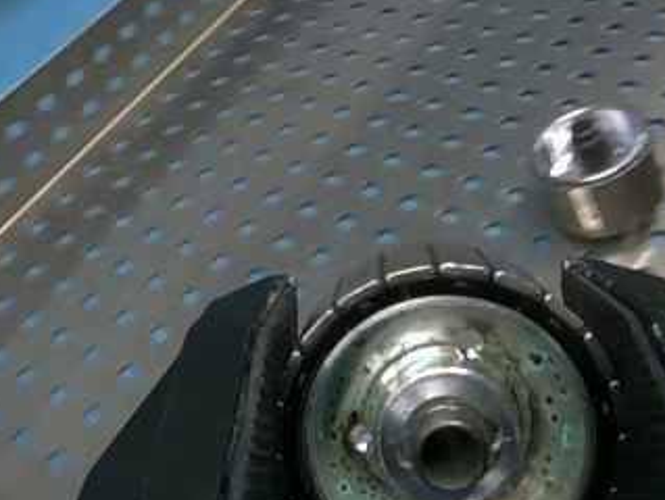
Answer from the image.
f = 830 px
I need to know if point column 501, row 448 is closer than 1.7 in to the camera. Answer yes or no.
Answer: No.
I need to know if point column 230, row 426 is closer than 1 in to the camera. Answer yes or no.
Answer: No.
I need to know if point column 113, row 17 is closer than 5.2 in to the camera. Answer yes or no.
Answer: No.
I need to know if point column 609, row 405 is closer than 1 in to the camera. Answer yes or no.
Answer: No.
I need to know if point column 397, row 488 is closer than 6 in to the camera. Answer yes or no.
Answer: Yes.
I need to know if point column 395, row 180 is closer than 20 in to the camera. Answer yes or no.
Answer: Yes.
